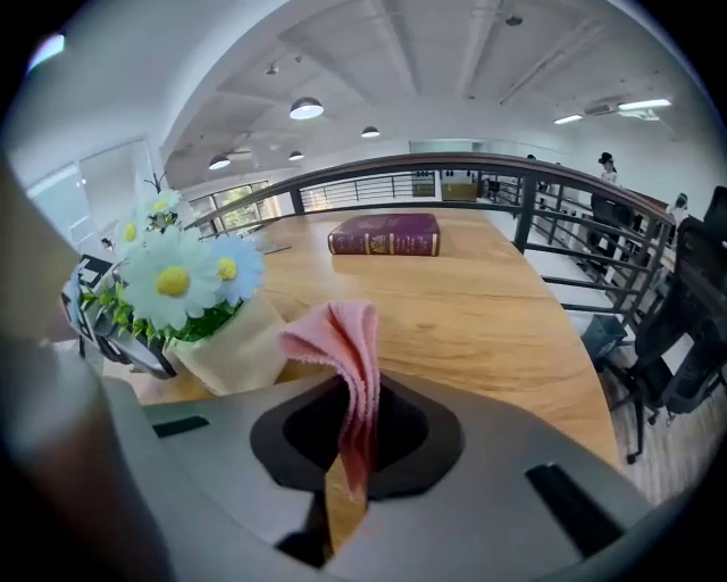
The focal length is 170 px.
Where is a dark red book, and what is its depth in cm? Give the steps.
Location: (384, 235)
Edge pixels: (328, 234), (440, 234)
Size in the image = 440 - 328 = 112 px
Physical size: about 21.7 cm
Depth = focal length * physical size / size in the image = 170 * 21.7 / 112 = 32.9 cm
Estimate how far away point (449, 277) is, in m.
0.245
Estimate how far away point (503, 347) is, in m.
0.137
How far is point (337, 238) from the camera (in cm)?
34.0
